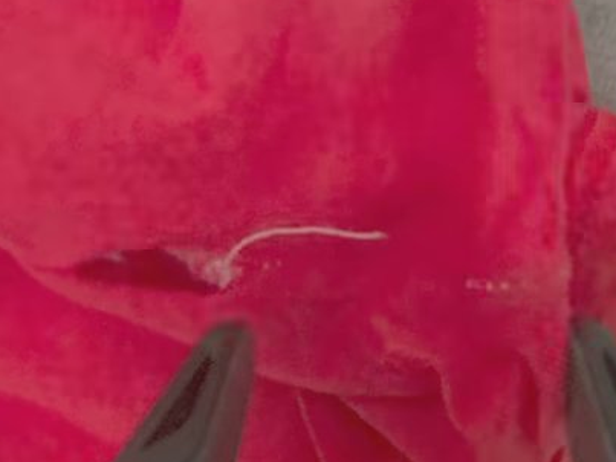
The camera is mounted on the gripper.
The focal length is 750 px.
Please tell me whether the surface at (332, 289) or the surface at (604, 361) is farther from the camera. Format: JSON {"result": "surface at (332, 289)"}
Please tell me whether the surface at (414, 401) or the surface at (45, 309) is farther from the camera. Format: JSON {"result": "surface at (45, 309)"}
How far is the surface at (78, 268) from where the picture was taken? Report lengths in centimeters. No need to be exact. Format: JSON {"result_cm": 12}
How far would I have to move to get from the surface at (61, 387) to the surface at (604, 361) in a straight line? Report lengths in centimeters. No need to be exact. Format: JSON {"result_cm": 9}
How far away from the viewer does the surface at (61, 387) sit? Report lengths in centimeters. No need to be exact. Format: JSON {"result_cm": 13}
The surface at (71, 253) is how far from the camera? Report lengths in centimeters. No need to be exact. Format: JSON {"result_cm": 12}
